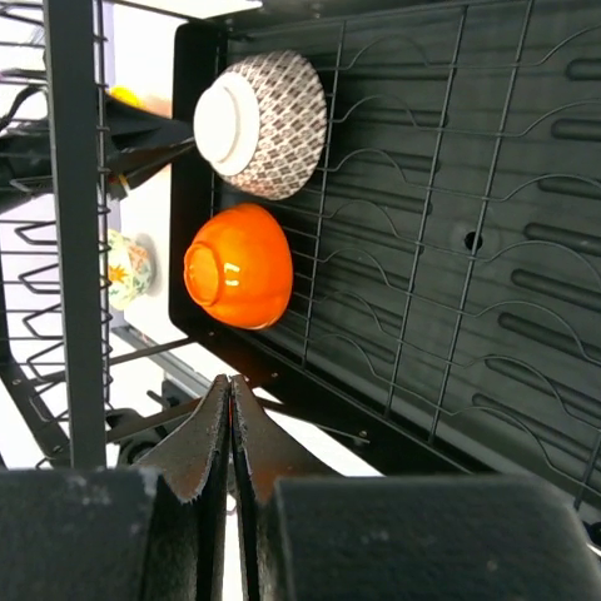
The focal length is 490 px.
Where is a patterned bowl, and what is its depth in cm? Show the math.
Position in the image: (264, 105)
Endpoints: (218, 174), (317, 75)
Size in pixels = sqrt((317 - 218)^2 + (174 - 75)^2) = 140 px
Real size: about 10.6 cm
Depth = focal length * real size / size in pixels = 490 * 10.6 / 140 = 37.1 cm
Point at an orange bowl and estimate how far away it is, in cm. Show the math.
Position in the image: (239, 266)
Endpoints: (202, 227), (285, 310)
Size in pixels = sqrt((285 - 202)^2 + (310 - 227)^2) = 117 px
Real size: about 10.4 cm
Depth = focal length * real size / size in pixels = 490 * 10.4 / 117 = 43.6 cm
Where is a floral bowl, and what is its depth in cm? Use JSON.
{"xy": [128, 266], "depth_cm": 73.1}
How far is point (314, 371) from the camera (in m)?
0.456
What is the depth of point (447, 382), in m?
0.360
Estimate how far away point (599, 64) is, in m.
0.253
